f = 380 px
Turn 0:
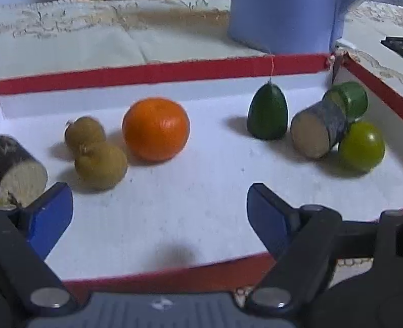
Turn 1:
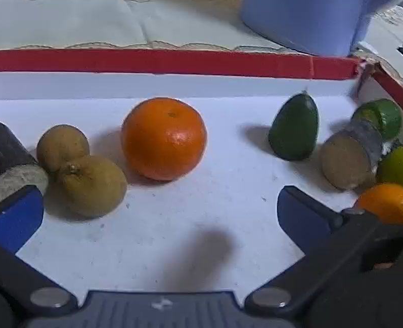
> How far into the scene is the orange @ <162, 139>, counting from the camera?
178 millimetres.
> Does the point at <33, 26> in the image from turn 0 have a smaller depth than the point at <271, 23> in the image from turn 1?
No.
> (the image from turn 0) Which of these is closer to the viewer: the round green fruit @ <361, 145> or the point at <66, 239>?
The point at <66, 239>.
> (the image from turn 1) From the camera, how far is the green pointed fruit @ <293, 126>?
222 millimetres.
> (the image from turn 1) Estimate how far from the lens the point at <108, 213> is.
167 millimetres.
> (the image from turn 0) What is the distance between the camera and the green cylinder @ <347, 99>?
286 millimetres.
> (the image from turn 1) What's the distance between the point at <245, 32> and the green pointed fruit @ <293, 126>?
202 millimetres.
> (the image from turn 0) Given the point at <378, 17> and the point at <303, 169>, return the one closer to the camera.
The point at <303, 169>.
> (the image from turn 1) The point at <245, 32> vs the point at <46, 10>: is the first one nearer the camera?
No.
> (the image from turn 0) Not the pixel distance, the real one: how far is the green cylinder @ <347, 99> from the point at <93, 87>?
204 millimetres.
